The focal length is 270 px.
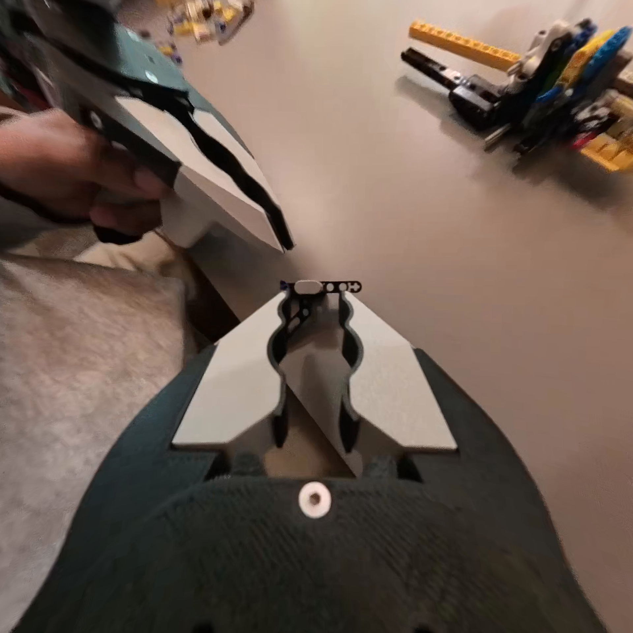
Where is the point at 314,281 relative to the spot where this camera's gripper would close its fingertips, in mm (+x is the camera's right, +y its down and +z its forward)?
(-1, -6, 6)

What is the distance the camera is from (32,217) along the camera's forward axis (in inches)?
6.85

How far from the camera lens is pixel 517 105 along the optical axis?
0.632 ft

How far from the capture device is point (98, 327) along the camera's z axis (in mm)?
185

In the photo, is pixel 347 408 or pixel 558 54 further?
pixel 558 54

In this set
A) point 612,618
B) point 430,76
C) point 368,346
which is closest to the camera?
point 368,346

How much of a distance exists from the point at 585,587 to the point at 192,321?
11.14 inches

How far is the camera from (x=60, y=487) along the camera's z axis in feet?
0.437

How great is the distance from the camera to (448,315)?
0.568 ft

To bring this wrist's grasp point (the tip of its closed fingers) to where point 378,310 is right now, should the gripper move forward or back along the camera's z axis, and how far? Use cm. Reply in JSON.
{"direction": "forward", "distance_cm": 2.8}

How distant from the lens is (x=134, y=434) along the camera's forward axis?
0.213ft

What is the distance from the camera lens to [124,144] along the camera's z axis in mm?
122

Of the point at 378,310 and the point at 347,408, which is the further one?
the point at 378,310

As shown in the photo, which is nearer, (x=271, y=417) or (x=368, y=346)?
(x=271, y=417)

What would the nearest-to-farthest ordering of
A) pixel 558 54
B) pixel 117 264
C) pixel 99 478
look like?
pixel 99 478
pixel 558 54
pixel 117 264

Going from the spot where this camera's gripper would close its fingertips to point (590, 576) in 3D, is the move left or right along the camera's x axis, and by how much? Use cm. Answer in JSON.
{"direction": "right", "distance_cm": 13.1}

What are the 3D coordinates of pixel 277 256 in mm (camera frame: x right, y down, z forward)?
(-30, -46, 203)

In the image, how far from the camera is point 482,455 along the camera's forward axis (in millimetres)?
61

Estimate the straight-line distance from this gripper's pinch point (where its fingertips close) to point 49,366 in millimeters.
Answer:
165

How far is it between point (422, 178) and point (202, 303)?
202 mm

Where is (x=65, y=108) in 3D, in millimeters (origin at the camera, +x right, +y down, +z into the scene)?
(-112, -93, 118)

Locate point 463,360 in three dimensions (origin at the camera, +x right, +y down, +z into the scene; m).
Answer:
(0.091, 0.027, 0.164)

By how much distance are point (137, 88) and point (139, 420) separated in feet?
0.545

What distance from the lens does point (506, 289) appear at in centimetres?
17.3

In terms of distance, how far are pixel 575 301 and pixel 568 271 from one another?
0.020m

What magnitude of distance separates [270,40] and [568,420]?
1.387 feet

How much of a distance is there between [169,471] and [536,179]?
0.270 m
